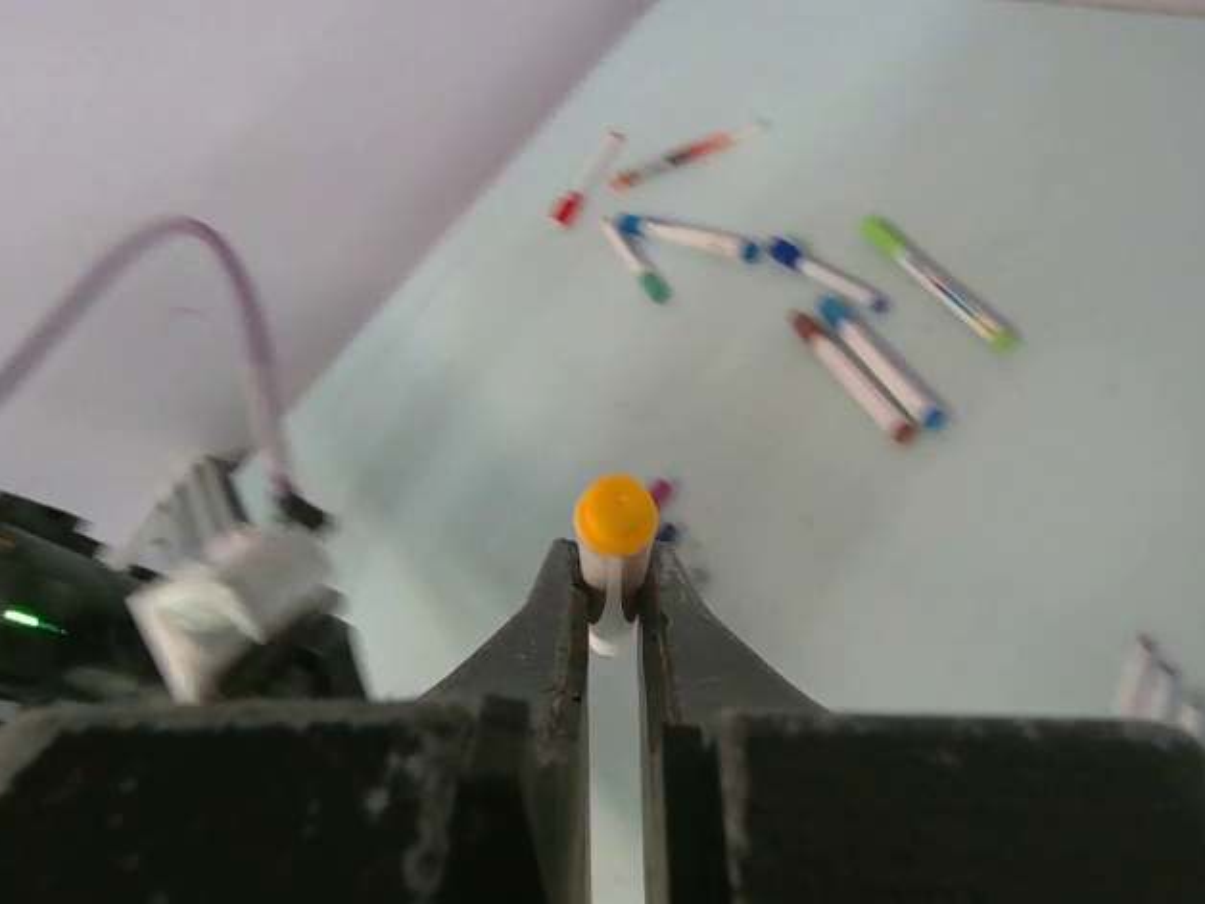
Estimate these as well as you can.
In this photo, of the yellow cap at (x=616, y=513) and the small green pen cap at (x=881, y=235), the more distant one is the small green pen cap.
The yellow cap at (x=616, y=513) measures 0.011 metres across.
